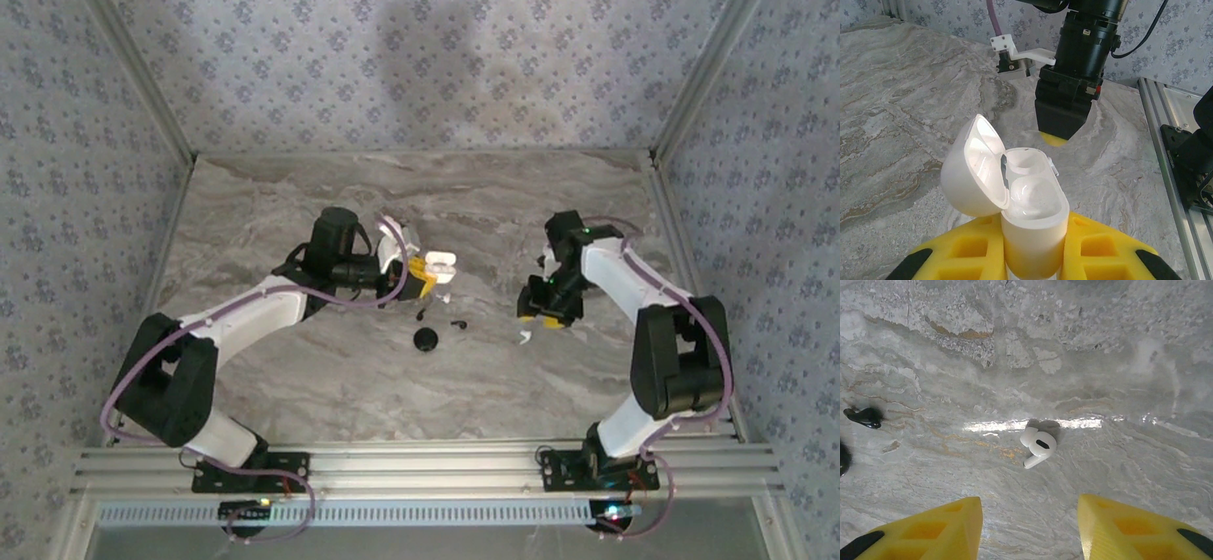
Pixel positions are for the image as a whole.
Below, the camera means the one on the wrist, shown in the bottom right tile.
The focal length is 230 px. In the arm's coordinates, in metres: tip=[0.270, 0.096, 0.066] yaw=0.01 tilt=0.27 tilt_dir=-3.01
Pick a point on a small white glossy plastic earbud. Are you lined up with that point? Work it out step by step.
Small white glossy plastic earbud: pixel (1038, 445)
Going straight down, the gripper lands at: (1051, 437)
Gap right in the picture: about -0.008 m
Gap up in the picture: about -0.006 m
Picture right, in the arm's axes = (cos(yaw), sin(yaw)) = (cos(0.01), sin(0.01)) = (1.000, 0.010)
Picture up, in the arm's axes = (-sin(yaw), cos(yaw)) = (-0.010, 1.000)
Move = gap right * picture right + gap up * picture up = -0.008 * (1.000, 0.010) + (-0.006) * (-0.010, 1.000) = (-0.008, -0.006) m
Target = tip + move = (0.270, 0.096) + (-0.008, -0.006) = (0.262, 0.090) m
Length of the move = sqrt((-0.008)^2 + (-0.006)^2) = 0.010 m
Lined up (within 0.02 m)? 0.010 < 0.02, so yes
